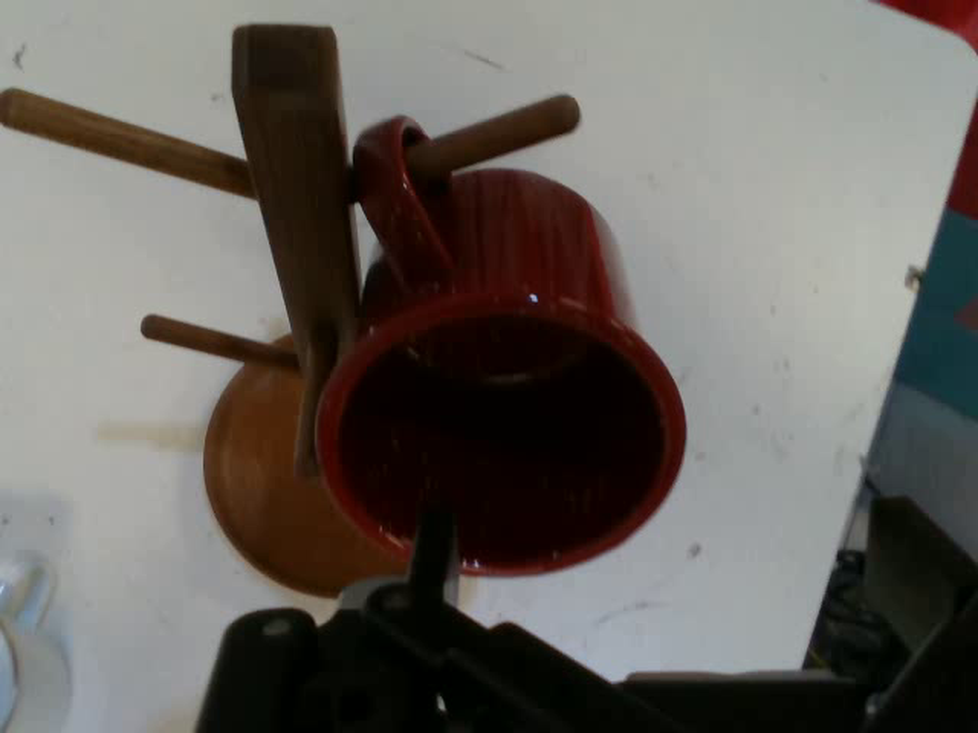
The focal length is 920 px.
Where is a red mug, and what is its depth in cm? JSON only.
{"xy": [497, 396], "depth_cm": 32.8}
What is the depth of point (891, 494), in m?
1.102
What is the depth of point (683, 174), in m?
0.571
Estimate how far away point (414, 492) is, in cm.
28.4
